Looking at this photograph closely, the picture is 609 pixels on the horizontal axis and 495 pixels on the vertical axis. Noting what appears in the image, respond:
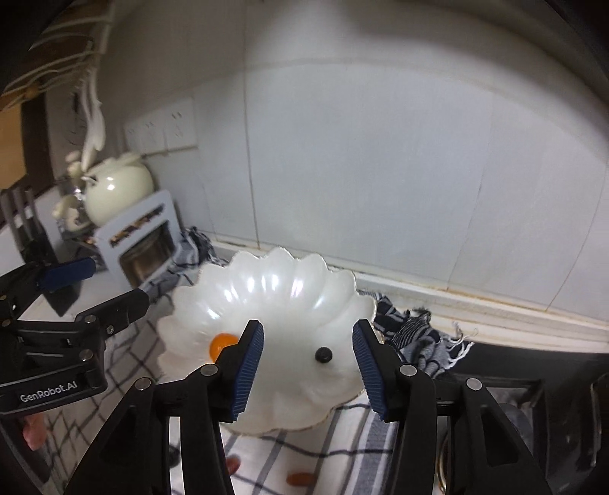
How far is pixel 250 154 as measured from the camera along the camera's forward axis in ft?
1.065

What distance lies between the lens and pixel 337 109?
24.8 cm

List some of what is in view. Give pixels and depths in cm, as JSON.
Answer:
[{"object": "small dark berry", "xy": [324, 355], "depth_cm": 28.3}]

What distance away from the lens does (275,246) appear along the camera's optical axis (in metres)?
0.416

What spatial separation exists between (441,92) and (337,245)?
275 millimetres

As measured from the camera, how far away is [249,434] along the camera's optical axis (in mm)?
162

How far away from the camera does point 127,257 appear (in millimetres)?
337

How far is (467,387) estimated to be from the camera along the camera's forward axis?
0.191ft

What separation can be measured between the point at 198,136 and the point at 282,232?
9.02 inches

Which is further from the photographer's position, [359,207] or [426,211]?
[359,207]

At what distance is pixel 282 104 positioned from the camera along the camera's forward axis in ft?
0.866

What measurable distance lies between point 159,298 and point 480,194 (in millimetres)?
537

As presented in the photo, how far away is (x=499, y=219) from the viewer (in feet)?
0.795

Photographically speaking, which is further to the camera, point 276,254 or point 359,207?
point 276,254

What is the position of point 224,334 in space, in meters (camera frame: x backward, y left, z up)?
(-0.274, 0.106, -0.092)

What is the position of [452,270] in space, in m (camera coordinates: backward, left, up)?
(-0.316, -0.226, -0.014)

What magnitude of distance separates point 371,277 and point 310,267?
0.333 feet

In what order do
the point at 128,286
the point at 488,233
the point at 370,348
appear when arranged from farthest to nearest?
the point at 128,286, the point at 488,233, the point at 370,348
